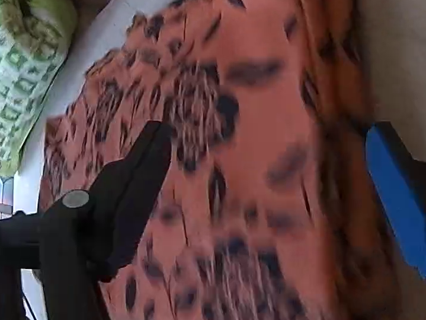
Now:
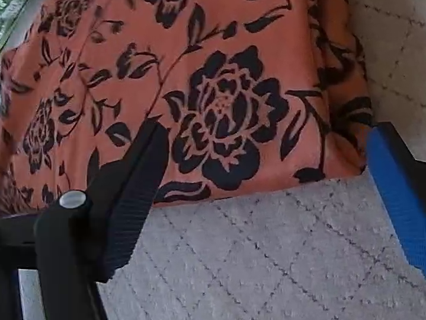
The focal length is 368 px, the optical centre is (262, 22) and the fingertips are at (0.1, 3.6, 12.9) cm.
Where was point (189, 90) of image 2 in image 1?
[214, 259]
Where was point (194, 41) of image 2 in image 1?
[216, 209]
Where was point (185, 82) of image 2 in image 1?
[210, 248]
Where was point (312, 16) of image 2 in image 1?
[335, 232]
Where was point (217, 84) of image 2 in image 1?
[241, 269]
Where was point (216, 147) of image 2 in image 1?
out of view
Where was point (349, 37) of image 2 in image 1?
[373, 235]
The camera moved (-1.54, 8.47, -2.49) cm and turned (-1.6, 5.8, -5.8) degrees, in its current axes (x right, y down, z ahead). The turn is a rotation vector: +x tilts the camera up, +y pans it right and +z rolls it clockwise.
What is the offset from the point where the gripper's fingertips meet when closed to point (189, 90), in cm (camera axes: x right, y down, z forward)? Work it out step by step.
In image 1: (214, 259)
Lens distortion: too large to triangulate
Depth by eye ~ 18.7 cm
Right of the camera = (x - centre x) * depth / focal length = (189 - 262) * 18.7 / 368 = -3.7 cm
Down from the camera = (y - centre y) * depth / focal length = (90 - 22) * 18.7 / 368 = 3.5 cm
Offset = (right, down, depth) - fingertips = (-3.7, 3.5, 18.7) - (0.1, 3.6, 12.9) = (-3.8, -0.1, 5.8) cm
Would closing now pinch that exact spot? no
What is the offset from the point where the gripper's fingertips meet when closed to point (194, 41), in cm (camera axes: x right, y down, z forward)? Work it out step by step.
In image 1: (216, 209)
Lens distortion: too large to triangulate
Depth by eye ~ 20.1 cm
Right of the camera = (x - centre x) * depth / focal length = (194 - 262) * 20.1 / 368 = -3.7 cm
Down from the camera = (y - centre y) * depth / focal length = (41 - 22) * 20.1 / 368 = 1.0 cm
Offset = (right, down, depth) - fingertips = (-3.7, 1.0, 20.1) - (0.1, 3.6, 12.9) = (-3.8, -2.6, 7.2) cm
Would closing now pinch that exact spot? no
